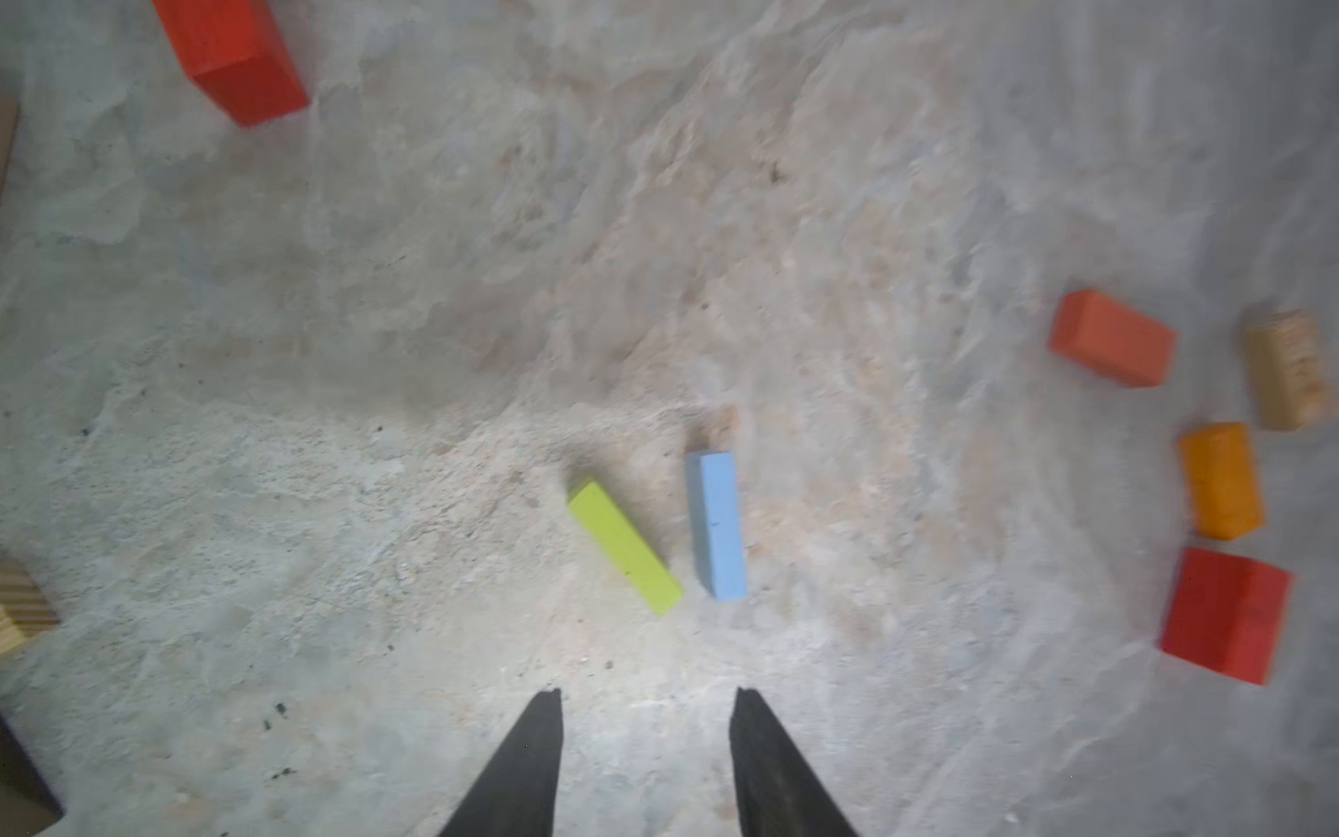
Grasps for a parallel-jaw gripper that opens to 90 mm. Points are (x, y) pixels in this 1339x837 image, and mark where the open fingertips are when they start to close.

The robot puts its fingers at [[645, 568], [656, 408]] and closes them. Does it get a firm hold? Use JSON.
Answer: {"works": false, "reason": "finger_hits_object"}

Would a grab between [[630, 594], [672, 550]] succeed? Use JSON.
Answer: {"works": true}

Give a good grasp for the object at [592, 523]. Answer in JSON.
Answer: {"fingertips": [[591, 566], [652, 508]]}

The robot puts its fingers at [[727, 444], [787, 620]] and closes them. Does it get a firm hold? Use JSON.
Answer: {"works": false, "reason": "slips"}

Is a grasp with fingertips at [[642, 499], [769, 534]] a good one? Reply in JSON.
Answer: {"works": true}

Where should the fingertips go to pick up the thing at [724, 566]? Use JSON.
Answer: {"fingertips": [[669, 523], [745, 511]]}

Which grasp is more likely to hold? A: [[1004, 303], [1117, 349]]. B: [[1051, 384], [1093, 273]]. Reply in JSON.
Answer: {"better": "B", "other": "finger_hits_object"}

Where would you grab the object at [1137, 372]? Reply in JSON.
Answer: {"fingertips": [[1088, 394], [1117, 296]]}

